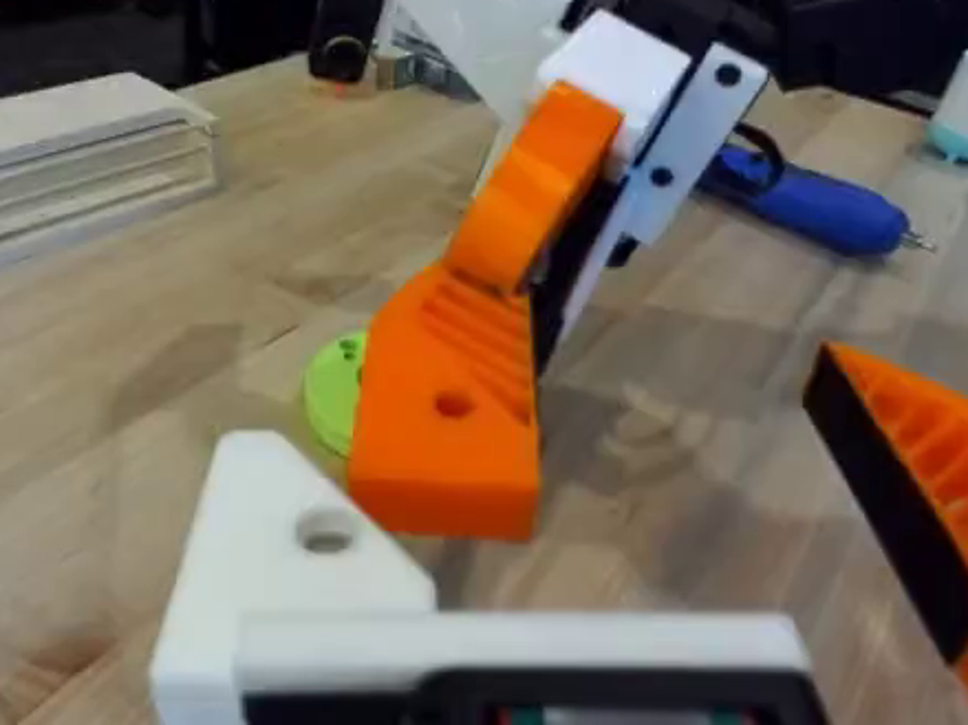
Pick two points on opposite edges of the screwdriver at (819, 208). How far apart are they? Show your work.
Physical size ≈ 4.5 cm
Edges: (807, 236), (833, 178)
Size in pixels = √((833 - 807)² + (236 - 178)²) = 64 px
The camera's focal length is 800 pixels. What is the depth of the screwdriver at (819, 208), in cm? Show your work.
Depth = focal length · physical size / size in pixels = 800 · 4.5 / 64 = 56.2 cm
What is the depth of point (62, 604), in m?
0.307
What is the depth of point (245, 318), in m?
0.459
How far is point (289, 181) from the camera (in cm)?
59.1
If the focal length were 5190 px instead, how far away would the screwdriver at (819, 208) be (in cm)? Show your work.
Depth = focal length · physical size / size in pixels = 5190 · 4.5 / 64 = 364.9 cm
